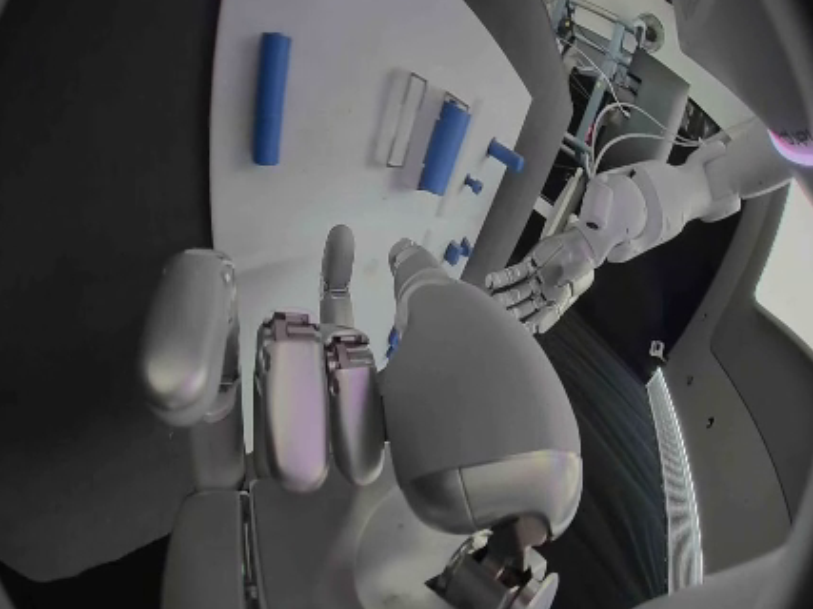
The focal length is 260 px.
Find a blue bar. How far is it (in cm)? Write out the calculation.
Pixel: (275, 92)
Edge pixels: (264, 165), (276, 32)
Size in the image = sqrt((276 - 264)**2 + (165 - 32)**2) = 134 px
Actual size ~ 5.0 cm
Distance = focal length * actual size / size in the image = 260 * 5.0 / 134 = 9.7 cm
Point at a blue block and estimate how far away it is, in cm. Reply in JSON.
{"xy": [446, 145], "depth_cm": 17.9}
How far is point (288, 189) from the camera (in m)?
0.14
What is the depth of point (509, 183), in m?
0.39
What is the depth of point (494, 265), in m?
0.57
